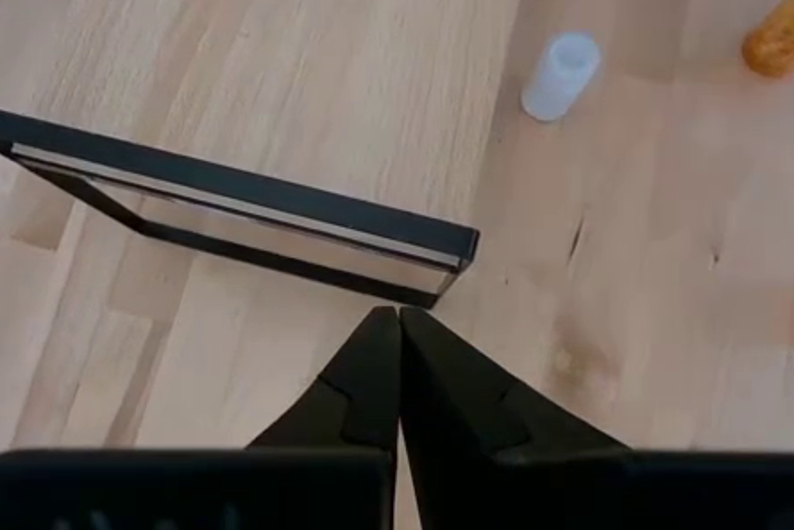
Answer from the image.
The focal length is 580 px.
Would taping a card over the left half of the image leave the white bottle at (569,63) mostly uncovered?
Yes.
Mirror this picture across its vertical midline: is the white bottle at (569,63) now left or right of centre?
Left.
